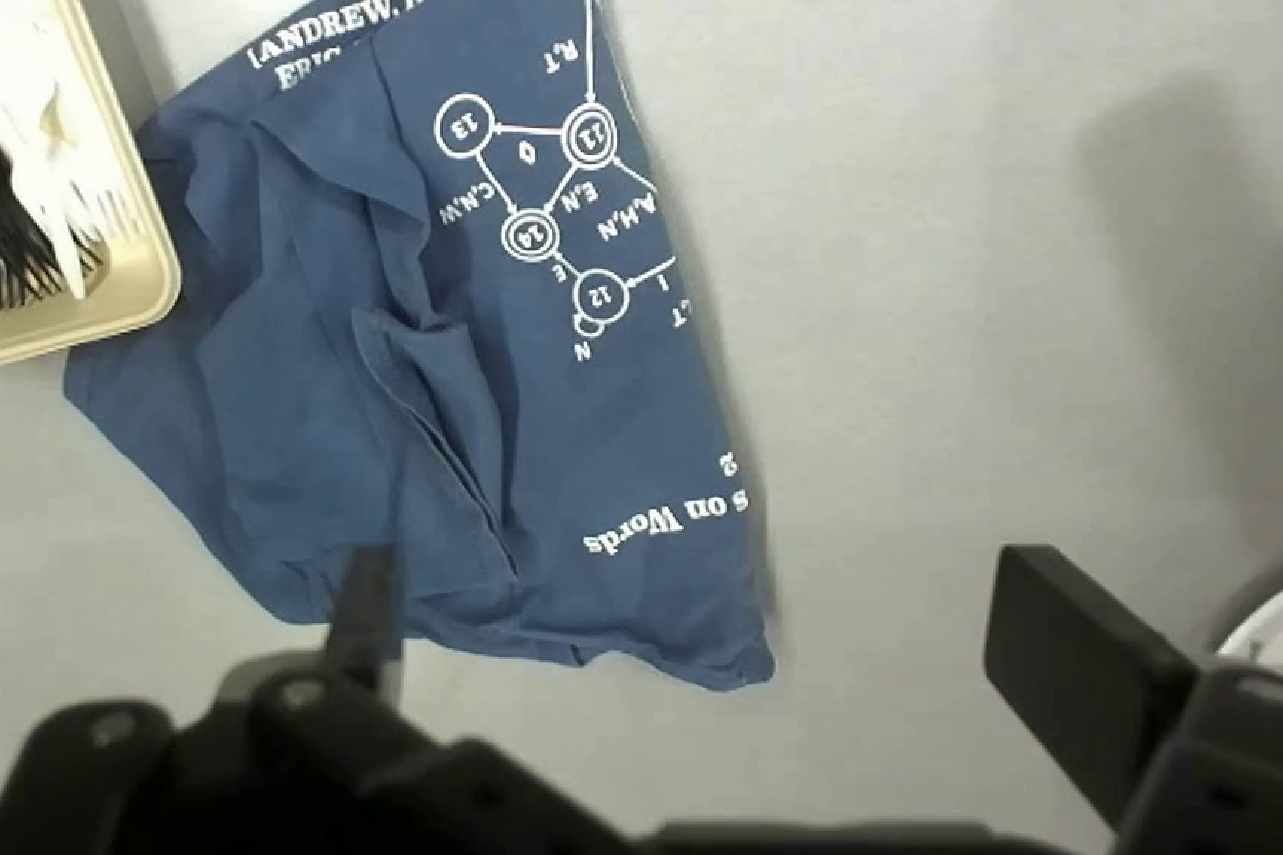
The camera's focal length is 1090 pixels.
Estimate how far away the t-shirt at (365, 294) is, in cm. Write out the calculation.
Actual size: about 35.6 cm
Opposite edges: (280, 21), (477, 654)
Size in the image = sqrt((477 - 280)^2 + (654 - 21)^2) = 663 px
Depth = focal length * actual size / size in the image = 1090 * 35.6 / 663 = 58.5 cm
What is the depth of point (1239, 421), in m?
0.526
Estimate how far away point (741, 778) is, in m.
0.658
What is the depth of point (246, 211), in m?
0.540
